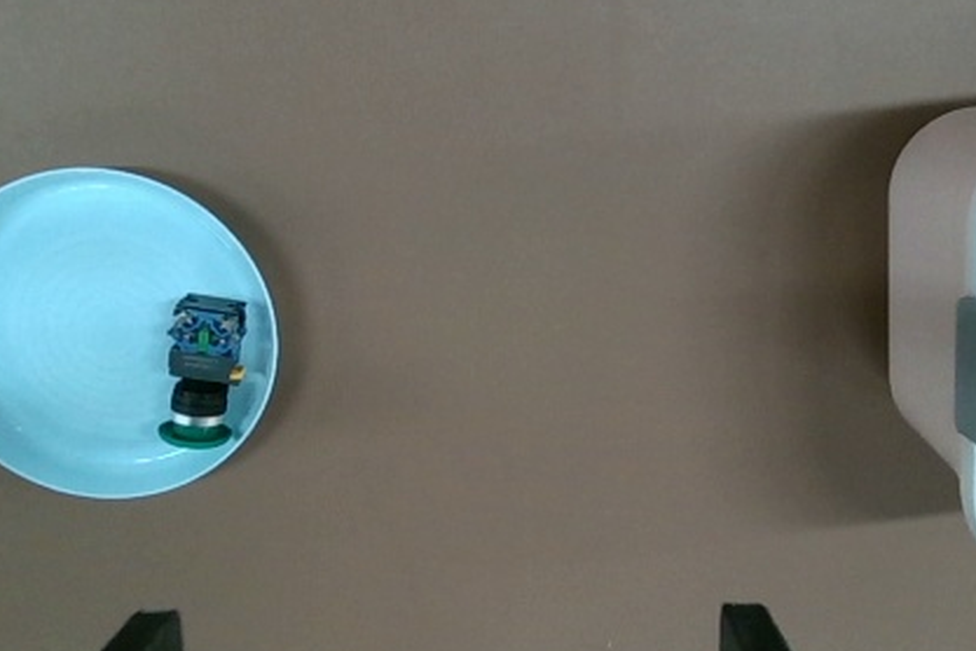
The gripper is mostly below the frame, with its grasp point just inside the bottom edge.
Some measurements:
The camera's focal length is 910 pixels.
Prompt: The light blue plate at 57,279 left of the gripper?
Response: Yes.

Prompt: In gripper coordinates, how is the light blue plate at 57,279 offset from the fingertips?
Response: Left by 0.238m, then up by 0.033m, then forward by 0.328m.

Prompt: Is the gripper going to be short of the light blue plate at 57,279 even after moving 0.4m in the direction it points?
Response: No.

